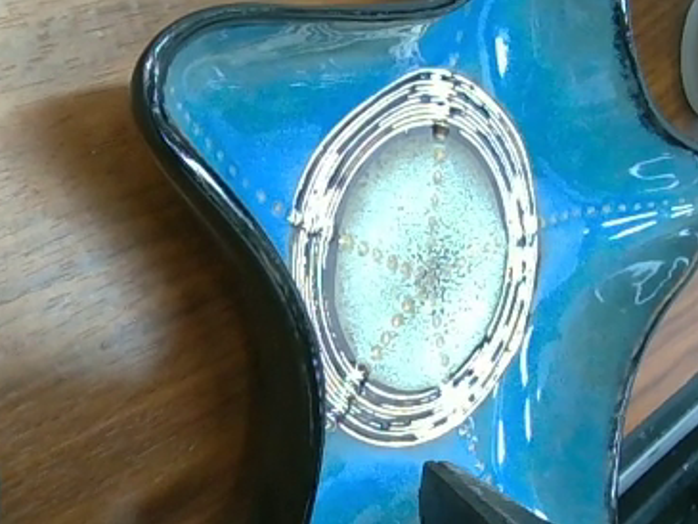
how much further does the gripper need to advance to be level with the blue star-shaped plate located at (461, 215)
9.4 cm
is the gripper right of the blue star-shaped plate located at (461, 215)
no
